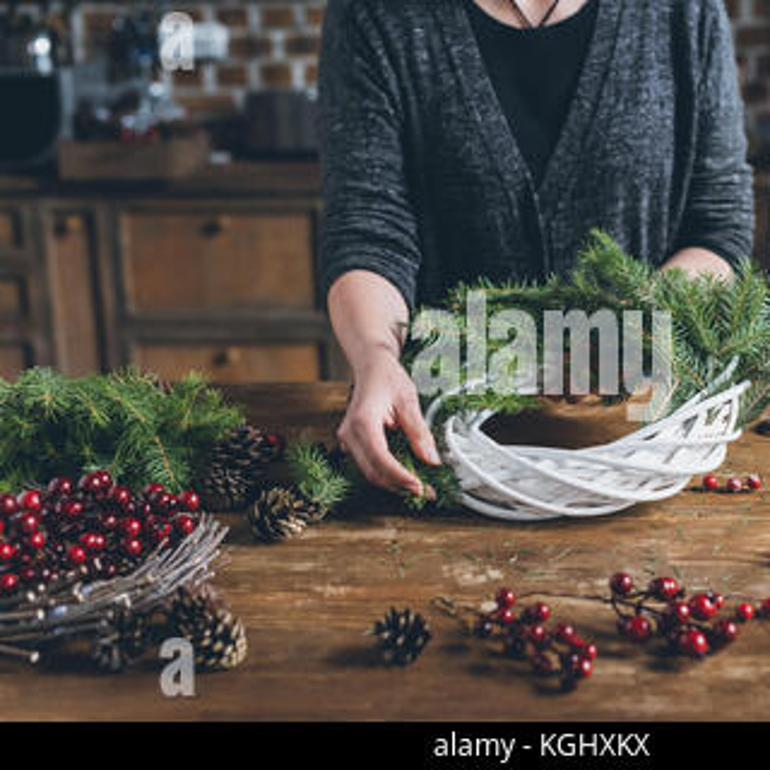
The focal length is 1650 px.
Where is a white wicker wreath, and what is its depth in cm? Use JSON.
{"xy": [590, 468], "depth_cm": 116.5}
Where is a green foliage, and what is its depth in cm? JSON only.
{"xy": [638, 289], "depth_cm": 126.1}
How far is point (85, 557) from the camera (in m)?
1.06
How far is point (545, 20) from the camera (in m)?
1.70
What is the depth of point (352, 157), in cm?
160.2
